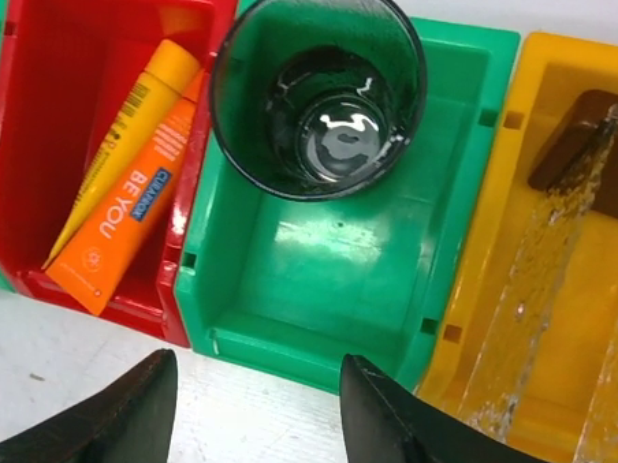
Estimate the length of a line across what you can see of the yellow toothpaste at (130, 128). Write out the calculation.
Physical span ≈ 14.1 cm
Opposite edges: (53, 246), (183, 50)
Span in the image = √((183 - 53)² + (246 - 50)²) = 235 px
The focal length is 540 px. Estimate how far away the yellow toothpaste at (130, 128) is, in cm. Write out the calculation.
Depth = focal length · physical span / span in the image = 540 · 14.1 / 235 = 32.4 cm
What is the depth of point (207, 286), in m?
0.267
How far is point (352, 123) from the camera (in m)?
0.281
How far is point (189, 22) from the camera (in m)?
0.263
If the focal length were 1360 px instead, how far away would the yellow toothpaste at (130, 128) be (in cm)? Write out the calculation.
Depth = focal length · physical span / span in the image = 1360 · 14.1 / 235 = 81.6 cm
